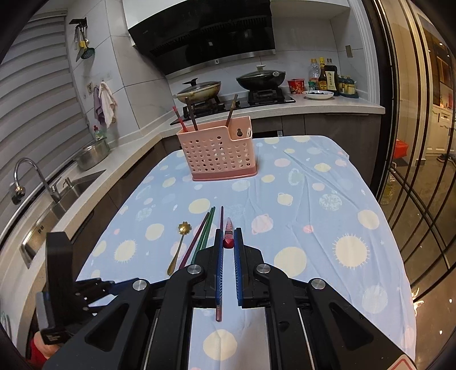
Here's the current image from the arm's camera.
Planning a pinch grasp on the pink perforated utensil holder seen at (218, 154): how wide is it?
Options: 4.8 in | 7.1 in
7.1 in
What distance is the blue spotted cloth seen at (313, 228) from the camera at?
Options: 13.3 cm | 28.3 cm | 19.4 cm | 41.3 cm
28.3 cm
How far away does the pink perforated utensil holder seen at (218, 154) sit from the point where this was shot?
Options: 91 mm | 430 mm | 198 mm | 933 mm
430 mm
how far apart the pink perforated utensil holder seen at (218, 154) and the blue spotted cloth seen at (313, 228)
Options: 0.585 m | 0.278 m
0.278 m
